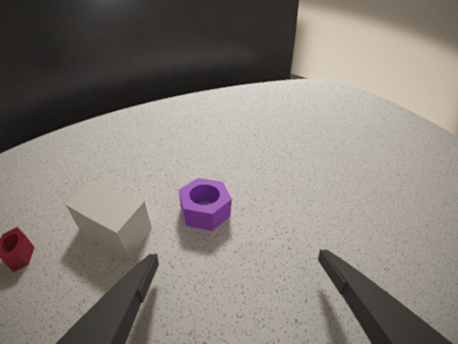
closer_to_gripper the nut at (20, 253) vs pixel (203, 192)	Pixel (203, 192).
end effector to pixel (177, 227) axial	42 mm.
fingertip distance (the nut at (207, 194))	74 mm.
pixel (177, 227) L-R distance from jaws	Left 48 mm.
pixel (187, 193) distance from fingertips	70 mm.
